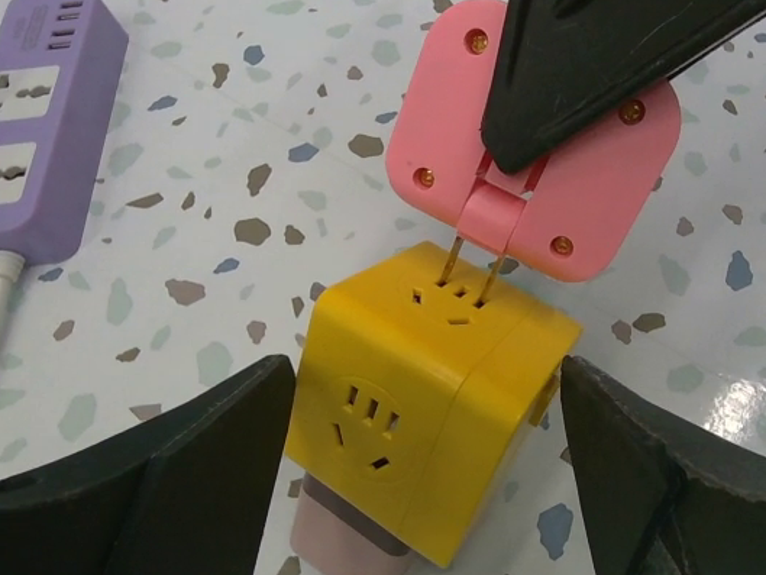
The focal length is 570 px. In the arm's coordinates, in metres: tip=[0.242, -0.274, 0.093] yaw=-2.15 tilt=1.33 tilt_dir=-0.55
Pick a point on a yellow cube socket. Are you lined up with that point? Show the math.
Yellow cube socket: pixel (419, 401)
Where the gripper would land, going straight down: (425, 368)
Gap right in the picture ≈ 0.000 m
Gap up in the picture ≈ -0.012 m
Picture right, in the arm's axes = (cos(yaw), sin(yaw)) = (cos(-2.15), sin(-2.15)) = (-0.547, -0.837)
Picture up, in the arm's axes = (-sin(yaw), cos(yaw)) = (0.837, -0.547)
Move = gap right × picture right + gap up × picture up = 0.000 × (-0.547, -0.837) + (-0.012) × (0.837, -0.547) = (-0.010, 0.007) m
Goal = tip + move = (0.242, -0.274) + (-0.010, 0.007) = (0.232, -0.267) m
Length of the move = √((-0.010)² + 0.007²) = 0.012 m
Lined up (within 0.02 m)? 0.012 < 0.02, so yes
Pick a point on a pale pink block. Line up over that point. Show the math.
Pale pink block: pixel (346, 546)
Where the gripper would land, going straight down: (425, 368)
Gap right in the picture ≈ -0.031 m
Gap up in the picture ≈ -0.041 m
Picture right, in the arm's axes = (cos(yaw), sin(yaw)) = (cos(-2.15), sin(-2.15)) = (-0.547, -0.837)
Picture up, in the arm's axes = (-sin(yaw), cos(yaw)) = (0.837, -0.547)
Move = gap right × picture right + gap up × picture up = -0.031 × (-0.547, -0.837) + (-0.041) × (0.837, -0.547) = (-0.017, 0.048) m
Goal = tip + move = (0.242, -0.274) + (-0.017, 0.048) = (0.225, -0.226) m
Length of the move = √((-0.017)² + 0.048²) = 0.051 m
Lined up before the move (within 0.02 m)? 0.051 ≥ 0.02, so no
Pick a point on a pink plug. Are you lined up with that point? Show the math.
Pink plug: pixel (592, 199)
Where the gripper would land, going straight down: (425, 368)
Gap right in the picture ≈ 0.042 m
Gap up in the picture ≈ 0.030 m
Picture right, in the arm's axes = (cos(yaw), sin(yaw)) = (cos(-2.15), sin(-2.15)) = (-0.547, -0.837)
Picture up, in the arm's axes = (-sin(yaw), cos(yaw)) = (0.837, -0.547)
Move = gap right × picture right + gap up × picture up = 0.042 × (-0.547, -0.837) + 0.030 × (0.837, -0.547) = (0.002, -0.052) m
Goal = tip + move = (0.242, -0.274) + (0.002, -0.052) = (0.244, -0.326) m
Length of the move = √(0.002² + (-0.052)²) = 0.052 m
Lined up (within 0.02 m)? 0.052 ≥ 0.02, so no
